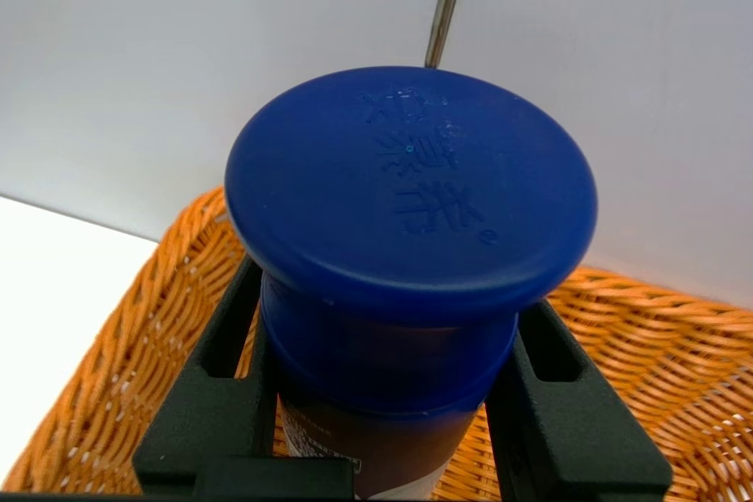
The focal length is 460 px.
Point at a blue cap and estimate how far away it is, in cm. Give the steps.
Location: (411, 185)
Endpoints: (226, 167), (594, 224)
Size in pixels = sqrt((594 - 226)^2 + (224 - 167)^2) = 372 px
Actual size ≈ 5.0 cm
Depth = focal length * actual size / size in pixels = 460 * 5.0 / 372 = 6.2 cm
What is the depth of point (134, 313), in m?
0.17
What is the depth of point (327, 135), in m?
0.07
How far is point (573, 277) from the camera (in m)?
0.19
